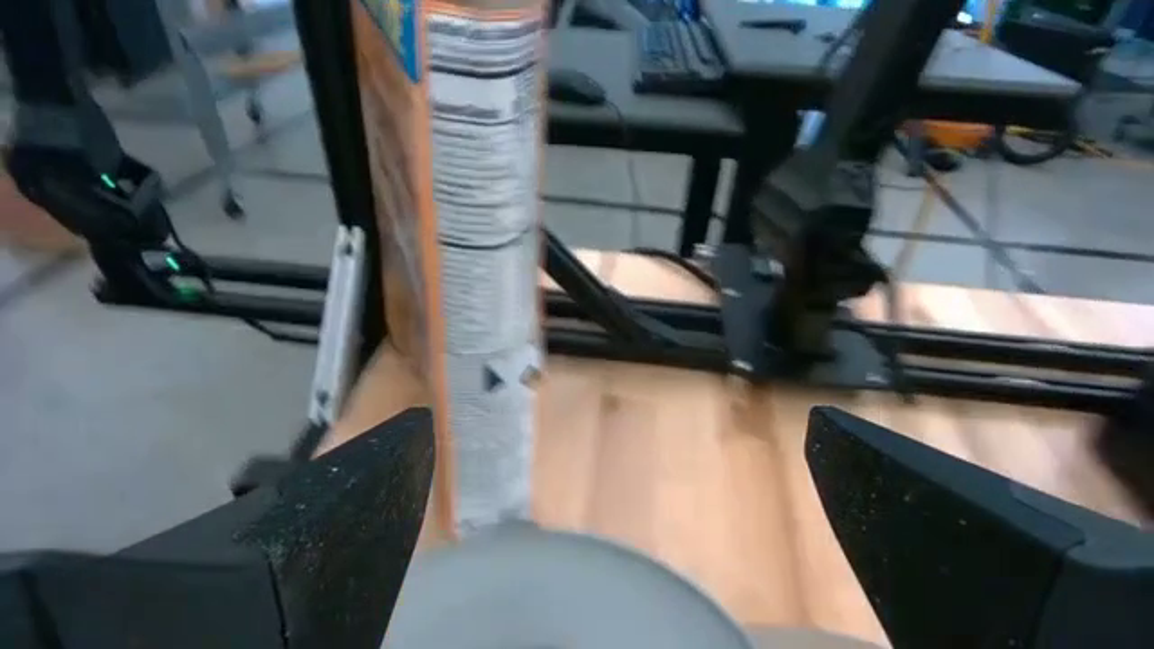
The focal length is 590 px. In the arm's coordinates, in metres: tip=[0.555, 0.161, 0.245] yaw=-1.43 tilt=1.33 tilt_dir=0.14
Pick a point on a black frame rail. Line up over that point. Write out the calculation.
Black frame rail: at (814, 352)
Spot straight below the gripper: below the image
Gap right in the image ≈ 0.198 m
Gap up in the image ≈ 0.314 m
Image right, in the arm's axes = (cos(yaw), sin(yaw)) = (cos(-1.43), sin(-1.43)) = (0.140, -0.990)
Image up, in the arm's axes = (-sin(yaw), cos(yaw)) = (0.990, 0.140)
Move = gap right × image right + gap up × image up = 0.198 × (0.140, -0.990) + 0.314 × (0.990, 0.140) = (0.339, -0.152) m
New position = tip + move = (0.555, 0.161) + (0.339, -0.152) = (0.894, 0.009) m
Distance to move = √(0.339² + (-0.152)²) = 0.372 m
Lined up before moving (within 0.02 m)? 0.372 ≥ 0.02, so no
